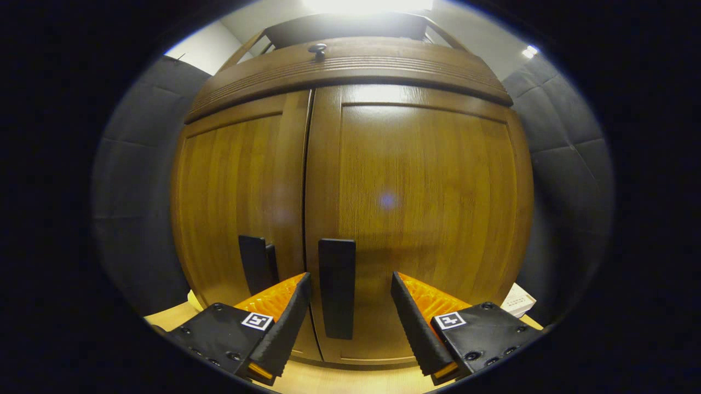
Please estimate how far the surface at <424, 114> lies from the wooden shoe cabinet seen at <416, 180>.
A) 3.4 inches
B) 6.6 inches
A
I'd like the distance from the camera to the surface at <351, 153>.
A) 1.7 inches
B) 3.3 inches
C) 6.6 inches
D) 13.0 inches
C
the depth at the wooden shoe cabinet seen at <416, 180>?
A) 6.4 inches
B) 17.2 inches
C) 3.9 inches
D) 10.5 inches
A
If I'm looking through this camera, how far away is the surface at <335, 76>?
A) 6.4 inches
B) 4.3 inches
A
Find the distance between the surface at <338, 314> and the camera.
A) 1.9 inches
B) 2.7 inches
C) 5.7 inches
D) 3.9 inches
C
